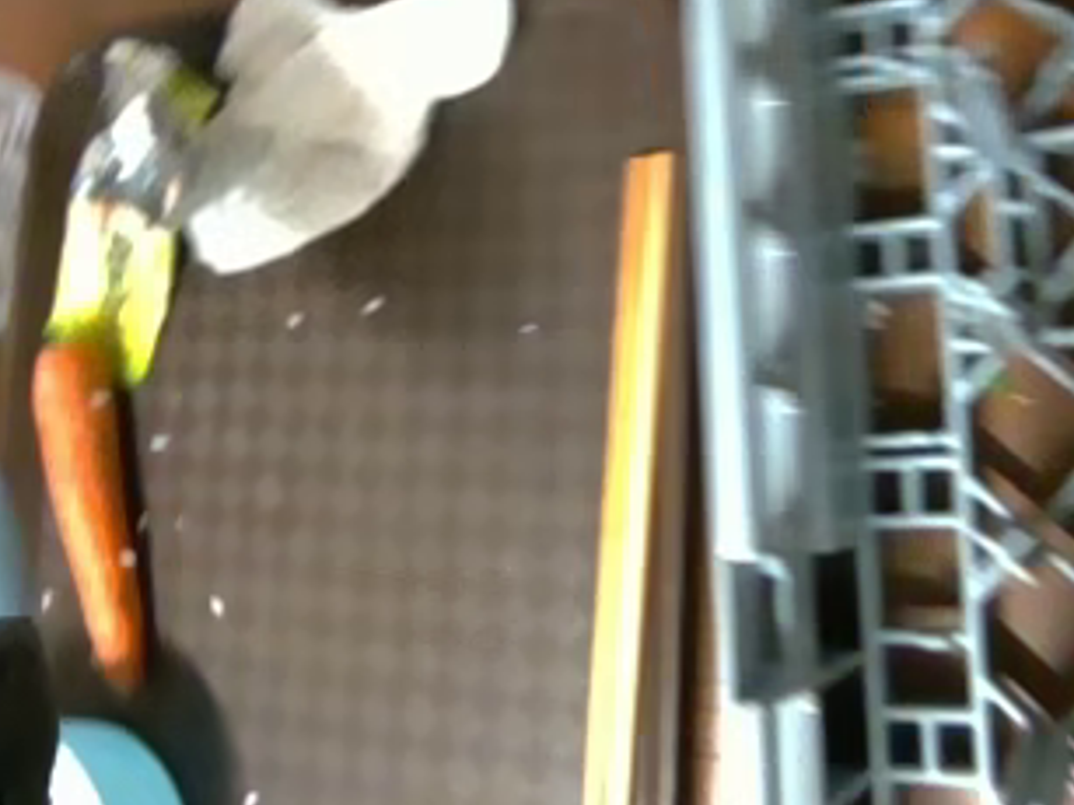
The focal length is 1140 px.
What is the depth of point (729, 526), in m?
0.246
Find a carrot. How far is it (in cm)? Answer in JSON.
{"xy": [75, 383], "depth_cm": 43.5}
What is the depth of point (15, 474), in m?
0.471
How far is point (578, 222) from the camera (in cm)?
38.2
